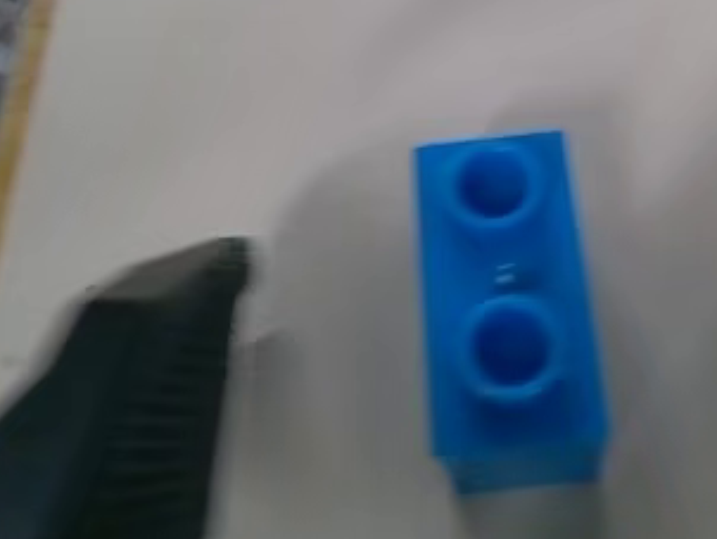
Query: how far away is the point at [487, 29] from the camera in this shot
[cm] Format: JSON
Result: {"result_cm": 12.3}
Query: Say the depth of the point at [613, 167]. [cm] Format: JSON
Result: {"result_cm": 11.2}
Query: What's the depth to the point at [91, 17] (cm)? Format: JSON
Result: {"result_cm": 13.2}
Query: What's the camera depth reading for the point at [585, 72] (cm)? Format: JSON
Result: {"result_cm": 11.8}
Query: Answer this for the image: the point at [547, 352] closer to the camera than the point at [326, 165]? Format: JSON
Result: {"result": true}
